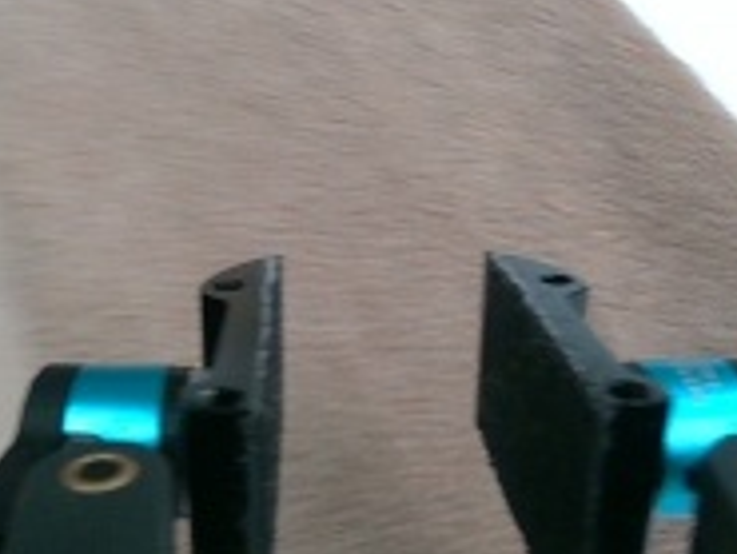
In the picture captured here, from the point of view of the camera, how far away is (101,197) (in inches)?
8.32

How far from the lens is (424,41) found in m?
0.242

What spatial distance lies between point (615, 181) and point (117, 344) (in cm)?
12.0

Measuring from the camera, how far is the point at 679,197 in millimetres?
201

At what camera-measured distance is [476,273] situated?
0.651 ft

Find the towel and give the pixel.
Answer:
[248,81]

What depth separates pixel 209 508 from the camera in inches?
2.98

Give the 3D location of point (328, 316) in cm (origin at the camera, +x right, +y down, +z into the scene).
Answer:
(-0.9, 0.9, 19.1)

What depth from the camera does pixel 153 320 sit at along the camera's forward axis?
0.625 feet

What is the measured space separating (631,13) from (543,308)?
170mm

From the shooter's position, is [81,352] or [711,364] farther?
[81,352]

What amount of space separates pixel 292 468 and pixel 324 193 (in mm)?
72

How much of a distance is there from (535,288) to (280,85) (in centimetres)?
15.2

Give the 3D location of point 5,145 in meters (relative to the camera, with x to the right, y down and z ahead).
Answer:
(-0.095, -0.035, 0.221)

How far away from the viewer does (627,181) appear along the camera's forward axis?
0.676 feet

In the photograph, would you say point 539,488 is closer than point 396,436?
Yes

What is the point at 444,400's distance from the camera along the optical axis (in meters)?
0.180
